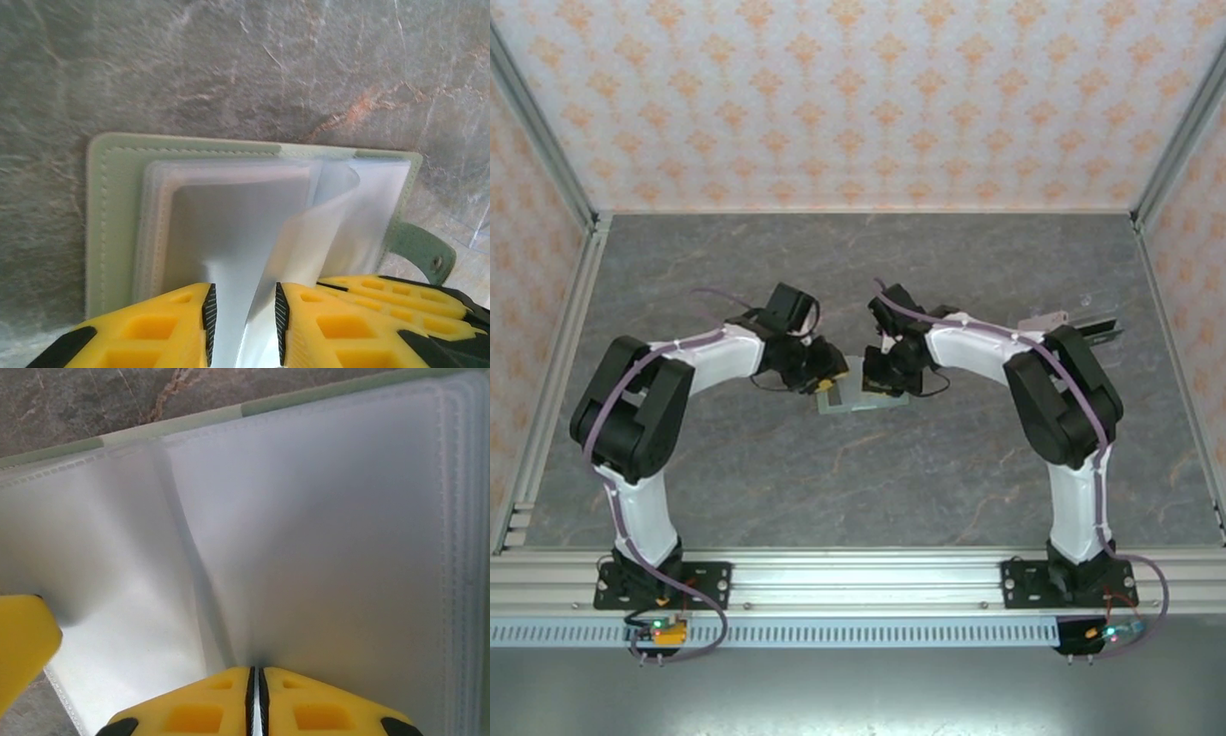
the spot at x=149, y=548 z distance from camera: 0.089 meters
the spot at x=253, y=392 distance from viewpoint: 0.072 meters
camera range to the spot at x=87, y=538: 0.094 meters
distance from camera to the spot at x=395, y=718: 0.062 meters
the spot at x=297, y=491 depth from viewpoint: 0.070 meters
distance from the spot at x=149, y=548 to the spot at x=253, y=392: 0.046 meters
the spot at x=250, y=419 distance from lens: 0.069 meters
dist the spot at x=297, y=491 to the spot at x=237, y=416: 0.022 meters
